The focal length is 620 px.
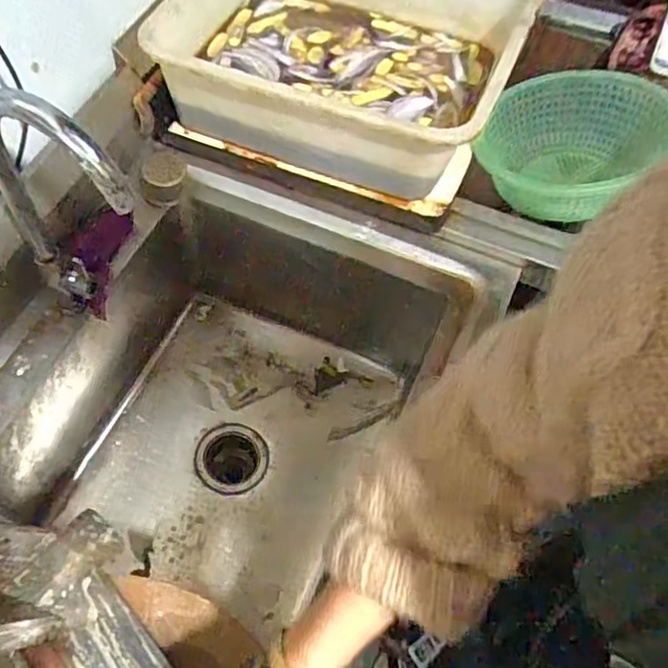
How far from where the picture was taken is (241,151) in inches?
33.83

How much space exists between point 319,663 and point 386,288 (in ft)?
1.74

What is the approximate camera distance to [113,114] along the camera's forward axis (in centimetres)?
79.3

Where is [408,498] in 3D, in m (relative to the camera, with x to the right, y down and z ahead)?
(0.046, 0.107, 0.407)

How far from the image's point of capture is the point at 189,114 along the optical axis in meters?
0.84

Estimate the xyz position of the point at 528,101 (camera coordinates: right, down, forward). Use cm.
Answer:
(26.4, -32.3, 93.2)

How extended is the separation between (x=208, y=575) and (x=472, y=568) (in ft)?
1.72

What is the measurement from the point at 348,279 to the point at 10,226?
0.44 m

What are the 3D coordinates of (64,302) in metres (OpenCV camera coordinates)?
(-0.343, -0.040, 0.754)

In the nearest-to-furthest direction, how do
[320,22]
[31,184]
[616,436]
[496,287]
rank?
[616,436] → [31,184] → [496,287] → [320,22]

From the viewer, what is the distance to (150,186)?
32.48 inches

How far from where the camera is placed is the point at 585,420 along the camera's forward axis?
0.992 ft

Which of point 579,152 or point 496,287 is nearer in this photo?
point 496,287

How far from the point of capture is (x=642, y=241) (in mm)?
294

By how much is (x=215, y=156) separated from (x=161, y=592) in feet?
1.92

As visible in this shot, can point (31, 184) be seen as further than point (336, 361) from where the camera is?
No

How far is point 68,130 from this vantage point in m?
0.47

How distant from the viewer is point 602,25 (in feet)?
3.61

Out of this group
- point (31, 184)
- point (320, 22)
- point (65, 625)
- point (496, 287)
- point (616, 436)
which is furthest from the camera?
point (320, 22)

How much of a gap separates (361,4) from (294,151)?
0.889 feet

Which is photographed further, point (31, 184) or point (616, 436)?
point (31, 184)

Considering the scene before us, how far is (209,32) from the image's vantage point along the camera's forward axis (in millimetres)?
940

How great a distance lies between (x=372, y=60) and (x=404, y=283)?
31.9 cm
